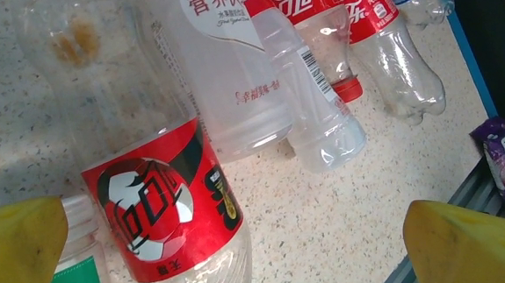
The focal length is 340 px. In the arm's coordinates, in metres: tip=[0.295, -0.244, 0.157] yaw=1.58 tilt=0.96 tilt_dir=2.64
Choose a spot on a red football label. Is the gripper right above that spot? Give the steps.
Red football label: pixel (163, 207)
Going straight down, the gripper lands at: (130, 212)
Error right in the image ≈ 0.013 m
Error up in the image ≈ 0.002 m
Image right, in the arm's axes = (cos(yaw), sin(yaw)) = (cos(1.58), sin(1.58)) = (-0.009, 1.000)
Image up, in the arm's axes = (-sin(yaw), cos(yaw)) = (-1.000, -0.009)
Move = error right × image right + error up × image up = 0.013 × (-0.009, 1.000) + 0.002 × (-1.000, -0.009) = (-0.002, 0.013) m
New position = tip + move = (0.295, -0.244) + (-0.002, 0.013) = (0.293, -0.231) m
Distance to move = √((-0.002)² + 0.013²) = 0.013 m
Lined up (within 0.02 m)? 0.013 < 0.02, so yes
